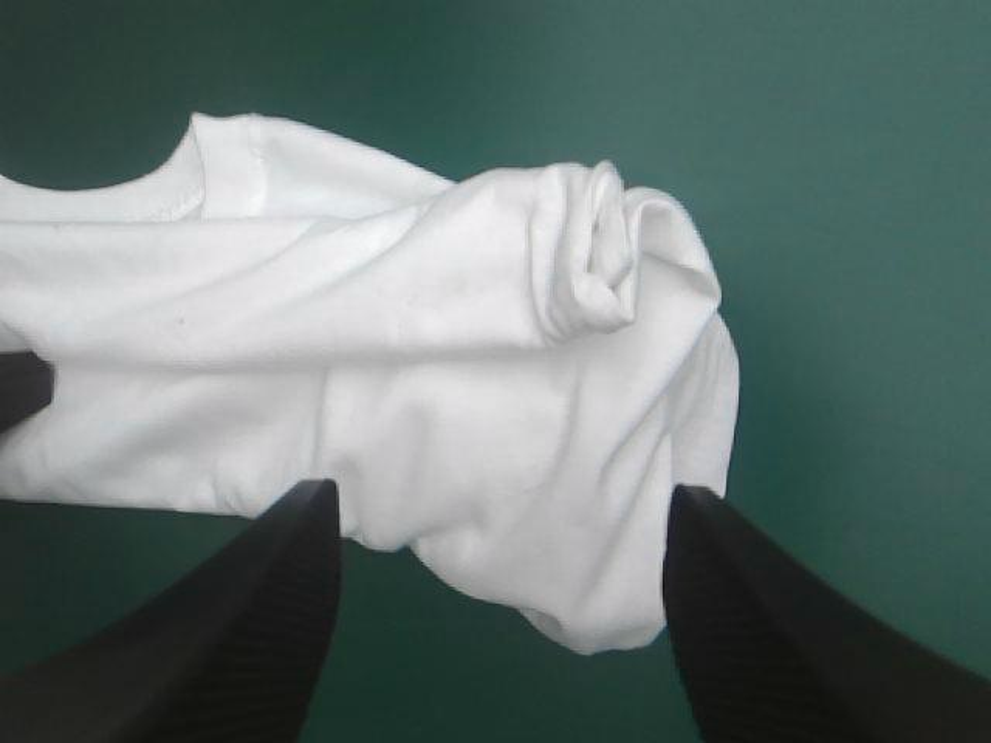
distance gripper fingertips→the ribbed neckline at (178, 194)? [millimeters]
228 mm.
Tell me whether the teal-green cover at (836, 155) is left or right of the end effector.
Right.
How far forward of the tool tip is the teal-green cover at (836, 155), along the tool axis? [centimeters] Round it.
14 cm.
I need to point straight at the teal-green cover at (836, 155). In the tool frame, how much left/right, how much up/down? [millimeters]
Right 103 mm, up 42 mm.
